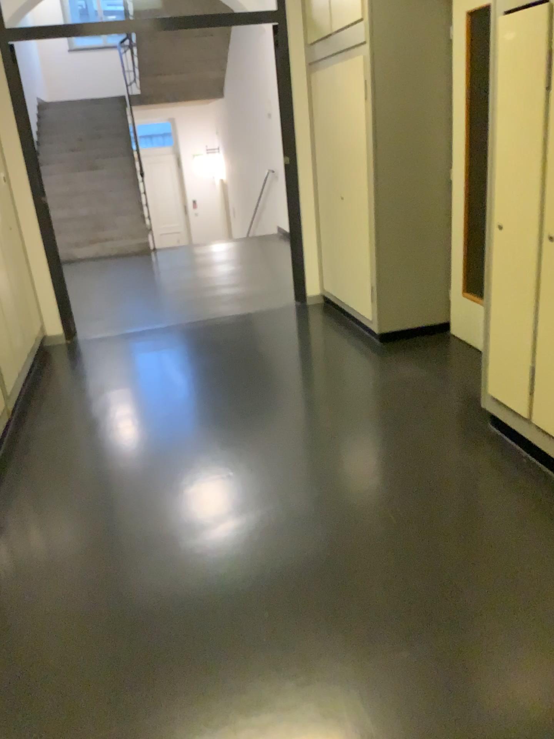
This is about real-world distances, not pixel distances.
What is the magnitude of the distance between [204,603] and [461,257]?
279 cm

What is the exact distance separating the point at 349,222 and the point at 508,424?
2.03 m

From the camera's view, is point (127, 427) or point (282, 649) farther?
point (127, 427)

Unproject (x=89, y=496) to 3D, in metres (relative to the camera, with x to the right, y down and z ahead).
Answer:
(-0.83, 0.60, 2.75)

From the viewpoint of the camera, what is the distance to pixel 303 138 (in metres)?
4.89

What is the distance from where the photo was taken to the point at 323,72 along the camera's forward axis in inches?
167

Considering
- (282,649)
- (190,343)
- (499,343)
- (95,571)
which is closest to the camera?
(282,649)

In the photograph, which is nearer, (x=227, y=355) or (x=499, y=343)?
(x=499, y=343)

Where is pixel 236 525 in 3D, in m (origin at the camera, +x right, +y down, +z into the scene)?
(-0.15, 0.65, 2.45)

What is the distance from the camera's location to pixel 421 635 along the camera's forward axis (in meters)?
1.85

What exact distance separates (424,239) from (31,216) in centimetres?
285

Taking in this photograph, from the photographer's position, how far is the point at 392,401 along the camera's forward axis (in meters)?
3.41

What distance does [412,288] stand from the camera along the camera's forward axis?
4125mm

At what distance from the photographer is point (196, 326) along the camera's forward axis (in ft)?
16.4

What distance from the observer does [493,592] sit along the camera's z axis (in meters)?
1.98

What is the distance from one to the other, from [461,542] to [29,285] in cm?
346

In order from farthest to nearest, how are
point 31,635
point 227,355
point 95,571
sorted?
1. point 227,355
2. point 95,571
3. point 31,635

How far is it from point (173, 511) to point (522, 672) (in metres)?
1.44

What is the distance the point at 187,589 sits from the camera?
2133 millimetres

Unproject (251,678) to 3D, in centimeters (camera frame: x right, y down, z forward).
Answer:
(-7, 90, 175)

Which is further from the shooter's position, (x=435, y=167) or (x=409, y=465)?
(x=435, y=167)

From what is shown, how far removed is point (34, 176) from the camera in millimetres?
4750

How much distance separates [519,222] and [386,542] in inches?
52.4
